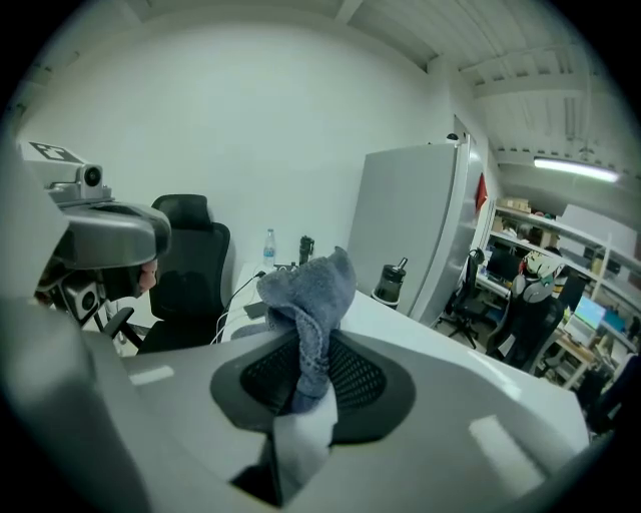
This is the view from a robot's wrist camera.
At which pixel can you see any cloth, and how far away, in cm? x=307, y=291, 9.6 centimeters
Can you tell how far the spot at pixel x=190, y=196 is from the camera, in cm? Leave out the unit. 60.8
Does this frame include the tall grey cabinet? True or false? true
